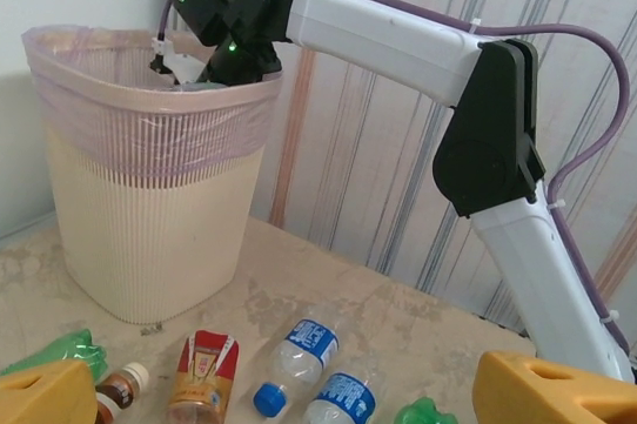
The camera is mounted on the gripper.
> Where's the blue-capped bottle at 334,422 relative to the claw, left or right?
Right
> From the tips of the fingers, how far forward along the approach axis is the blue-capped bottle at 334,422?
Roughly 228 mm
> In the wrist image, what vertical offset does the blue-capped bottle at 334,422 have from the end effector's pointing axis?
Down by 297 mm
